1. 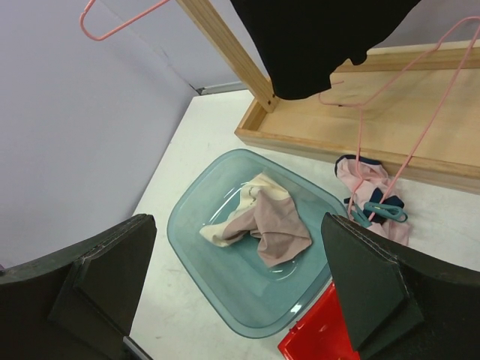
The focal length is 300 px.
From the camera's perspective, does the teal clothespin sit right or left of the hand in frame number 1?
Right.
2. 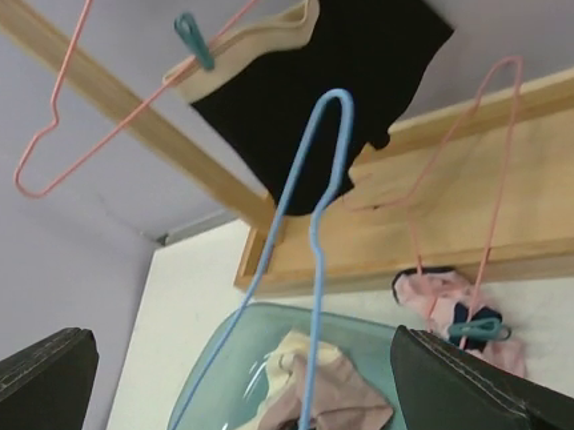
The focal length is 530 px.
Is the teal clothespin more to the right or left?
Left.
